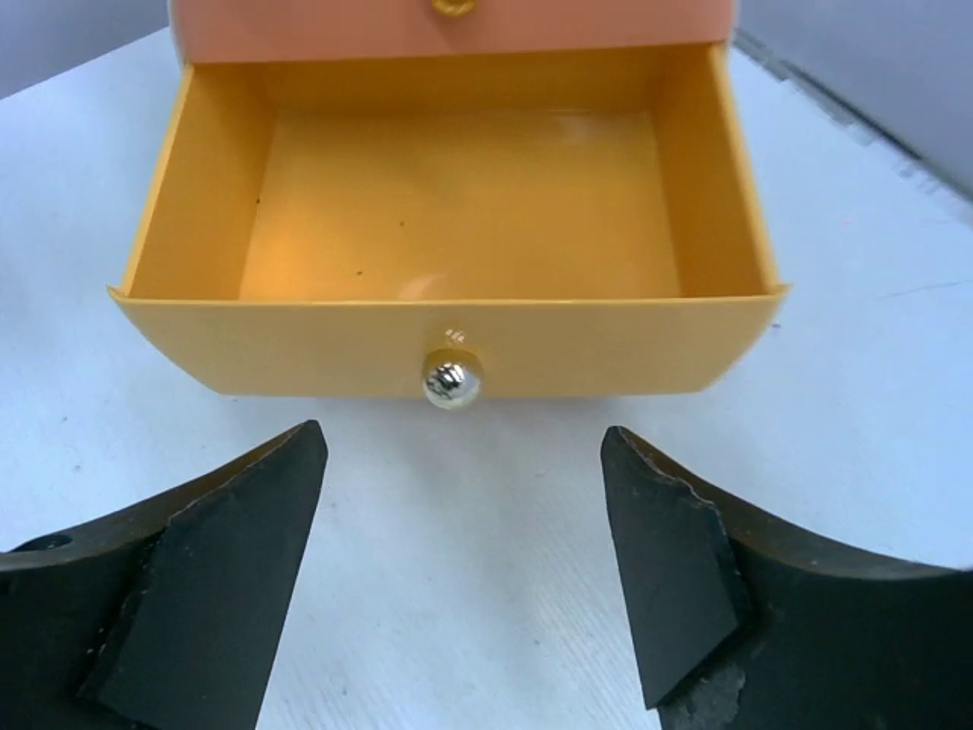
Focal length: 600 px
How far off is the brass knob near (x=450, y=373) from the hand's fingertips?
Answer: around 64 millimeters
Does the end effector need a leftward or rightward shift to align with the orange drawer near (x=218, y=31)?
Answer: left
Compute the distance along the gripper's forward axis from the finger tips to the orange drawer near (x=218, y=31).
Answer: around 157 millimeters
